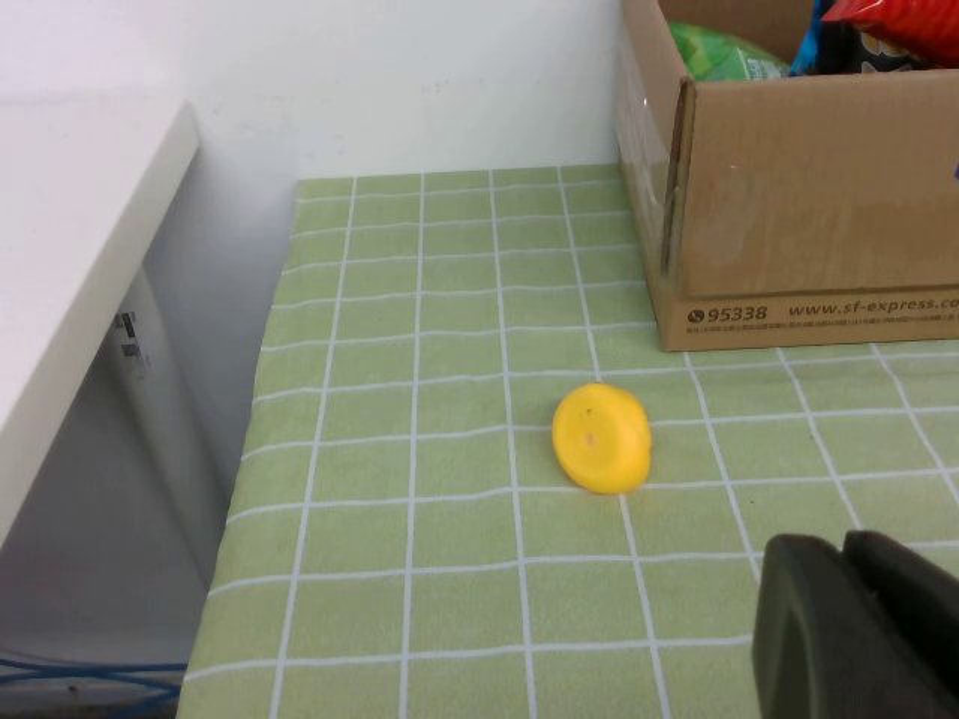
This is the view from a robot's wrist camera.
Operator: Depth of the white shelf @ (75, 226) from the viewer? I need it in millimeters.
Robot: about 454 mm
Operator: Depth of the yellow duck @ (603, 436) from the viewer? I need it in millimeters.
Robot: about 368 mm
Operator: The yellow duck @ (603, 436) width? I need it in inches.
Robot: about 1.7 in
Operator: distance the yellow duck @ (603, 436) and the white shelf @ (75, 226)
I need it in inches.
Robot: about 11.1 in
